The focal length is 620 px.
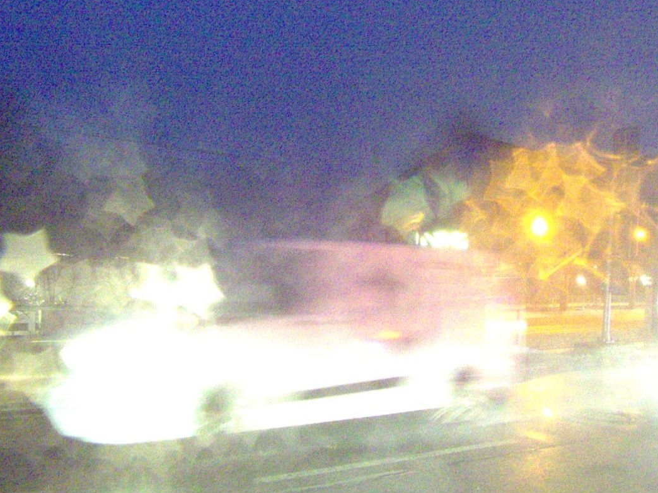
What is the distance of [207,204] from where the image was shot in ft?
102

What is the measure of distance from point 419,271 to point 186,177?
2509 centimetres

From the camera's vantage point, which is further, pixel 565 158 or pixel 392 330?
pixel 565 158

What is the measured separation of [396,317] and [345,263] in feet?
2.43

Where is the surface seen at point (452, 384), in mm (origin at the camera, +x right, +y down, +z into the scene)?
(1312, 1427, 6728)

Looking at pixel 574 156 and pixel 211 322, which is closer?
pixel 211 322

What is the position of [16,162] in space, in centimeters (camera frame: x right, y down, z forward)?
(-1602, -416, 3072)

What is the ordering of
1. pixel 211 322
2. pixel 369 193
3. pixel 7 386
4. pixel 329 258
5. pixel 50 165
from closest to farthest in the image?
pixel 211 322 → pixel 329 258 → pixel 7 386 → pixel 369 193 → pixel 50 165

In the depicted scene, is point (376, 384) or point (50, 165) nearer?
point (376, 384)

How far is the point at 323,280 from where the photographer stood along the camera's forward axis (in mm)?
5782

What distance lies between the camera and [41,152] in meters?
31.6

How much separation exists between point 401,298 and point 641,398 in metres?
4.26

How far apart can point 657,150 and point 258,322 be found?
78.4 ft

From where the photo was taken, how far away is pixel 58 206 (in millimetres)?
32248

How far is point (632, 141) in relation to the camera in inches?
580

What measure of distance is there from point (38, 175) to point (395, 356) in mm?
29054

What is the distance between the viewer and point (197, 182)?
103ft

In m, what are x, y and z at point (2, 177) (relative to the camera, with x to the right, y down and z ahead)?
(-15.77, -3.20, 28.88)

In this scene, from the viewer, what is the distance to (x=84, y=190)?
2861 centimetres

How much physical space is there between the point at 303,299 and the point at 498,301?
254 cm

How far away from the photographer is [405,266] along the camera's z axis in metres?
6.51

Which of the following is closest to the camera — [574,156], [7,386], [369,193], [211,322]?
[211,322]

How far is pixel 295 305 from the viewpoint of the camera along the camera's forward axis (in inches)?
225
